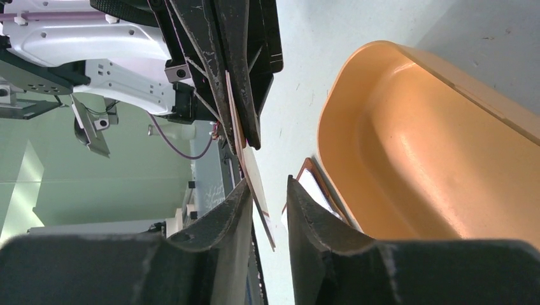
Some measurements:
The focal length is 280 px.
Question: Quick one: depth of the orange tray at (428, 141)? (Unit: mm)
Answer: 181 mm

Question: From the jaws, how far left or right is the orange tray at (428, 141)? (Unit: mm)
Answer: 105 mm right

